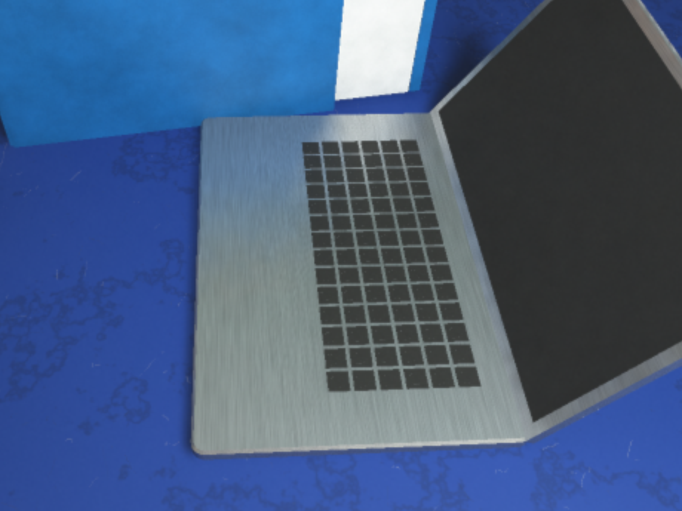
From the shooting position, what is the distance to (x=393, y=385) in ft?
1.818

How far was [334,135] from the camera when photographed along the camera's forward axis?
71.9 cm

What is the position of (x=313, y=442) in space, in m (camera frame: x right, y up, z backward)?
(-0.020, -0.127, -0.523)

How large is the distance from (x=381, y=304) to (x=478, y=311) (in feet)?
0.247

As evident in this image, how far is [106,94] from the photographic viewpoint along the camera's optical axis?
26.41 inches

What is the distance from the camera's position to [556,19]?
64.1 centimetres

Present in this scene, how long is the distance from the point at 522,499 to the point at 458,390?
8.1cm

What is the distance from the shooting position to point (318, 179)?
678mm

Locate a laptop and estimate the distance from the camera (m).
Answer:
[482,248], 0.630 m

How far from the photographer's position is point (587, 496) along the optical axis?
53.1cm

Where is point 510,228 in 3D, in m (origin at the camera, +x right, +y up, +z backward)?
(0.135, 0.022, -0.611)

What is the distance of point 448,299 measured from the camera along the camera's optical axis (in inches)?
23.89

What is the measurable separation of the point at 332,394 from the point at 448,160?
26.8 cm

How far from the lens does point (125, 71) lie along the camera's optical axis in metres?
0.657
